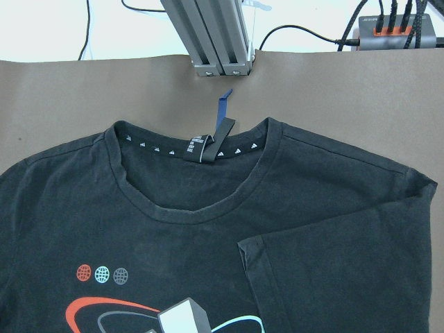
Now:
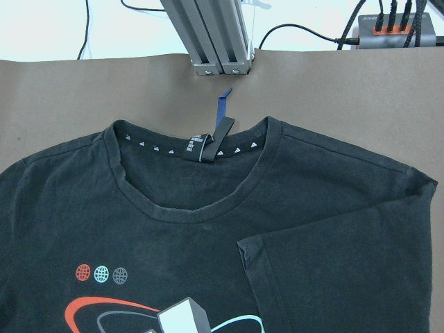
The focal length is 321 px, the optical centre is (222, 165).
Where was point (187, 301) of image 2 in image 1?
[188, 301]
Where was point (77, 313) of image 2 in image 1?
[77, 314]
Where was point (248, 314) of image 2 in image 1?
[248, 315]
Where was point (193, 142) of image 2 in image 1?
[194, 143]
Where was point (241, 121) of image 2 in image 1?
[242, 122]
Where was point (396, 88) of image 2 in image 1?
[396, 89]
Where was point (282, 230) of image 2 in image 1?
[282, 231]
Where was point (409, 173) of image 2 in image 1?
[409, 174]
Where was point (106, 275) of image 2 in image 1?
[107, 276]
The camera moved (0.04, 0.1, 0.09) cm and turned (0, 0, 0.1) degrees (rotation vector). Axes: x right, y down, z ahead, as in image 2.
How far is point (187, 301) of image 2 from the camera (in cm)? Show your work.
Match in image 1: (188, 301)
Lens distortion: small
Without the rotation = (188, 301) rotated by (0, 0, -0.1) degrees = (188, 301)
Disparity in x = 188 - 187 = 1 px, too small to triangulate
Depth by eye ≈ 33.0 cm
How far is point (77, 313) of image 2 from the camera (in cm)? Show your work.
Match in image 1: (77, 314)
Lens distortion: small
Without the rotation = (77, 314) rotated by (0, 0, -0.1) degrees = (77, 314)
Disparity in y = 314 - 313 = 1 px, too small to triangulate
Depth by eye ≈ 34.9 cm
